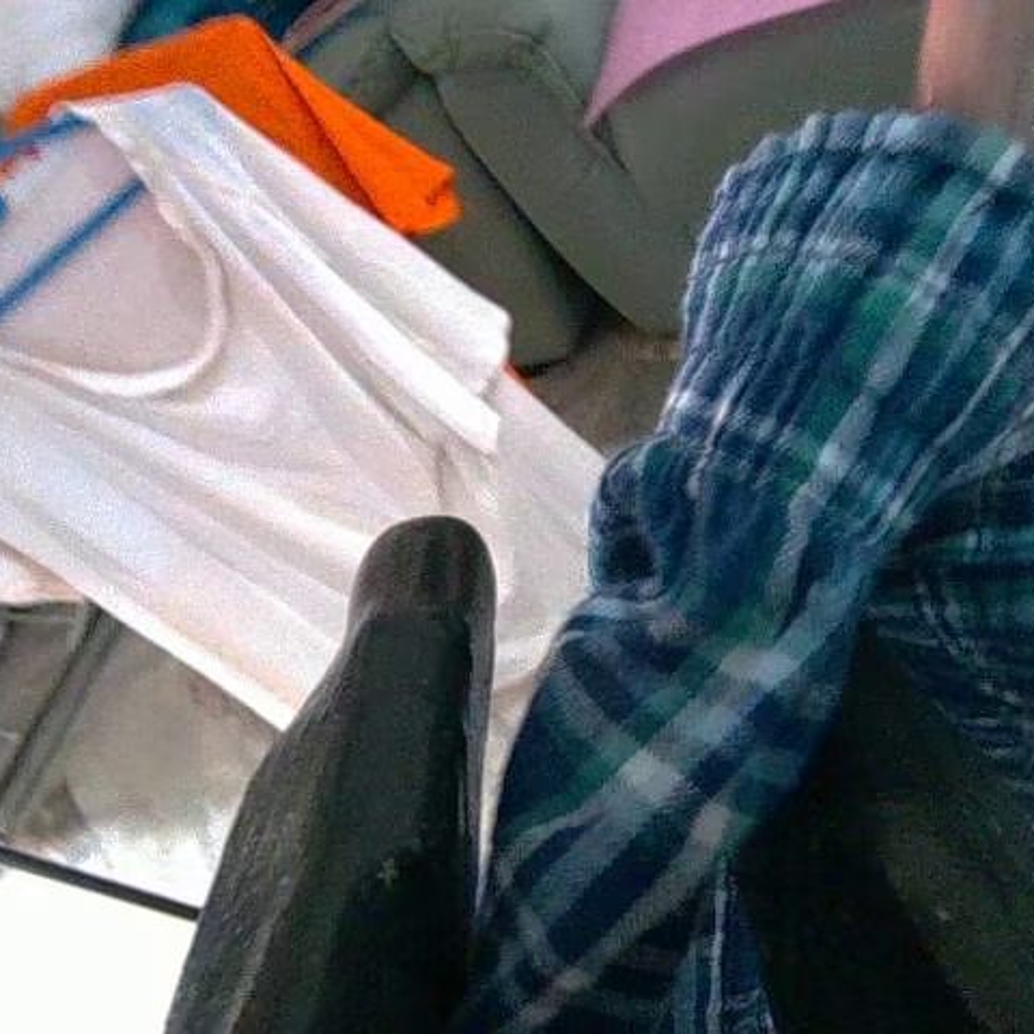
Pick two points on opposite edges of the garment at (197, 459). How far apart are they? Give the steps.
True size ≈ 39.2 cm
Opposite edges: (95, 601), (371, 219)
Size in the image = √((371 − 95)² + (601 − 219)²) = 471 px
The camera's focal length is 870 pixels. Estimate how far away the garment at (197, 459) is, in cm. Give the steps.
Depth = focal length × true size ÷ size in the image = 870 × 39.2 ÷ 471 = 72.4 cm
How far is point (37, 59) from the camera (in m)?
1.00
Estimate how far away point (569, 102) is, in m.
0.94
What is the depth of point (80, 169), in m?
0.58
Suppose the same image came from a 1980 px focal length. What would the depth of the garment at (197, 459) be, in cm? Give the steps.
Depth = focal length × true size ÷ size in the image = 1980 × 39.2 ÷ 471 = 164.8 cm
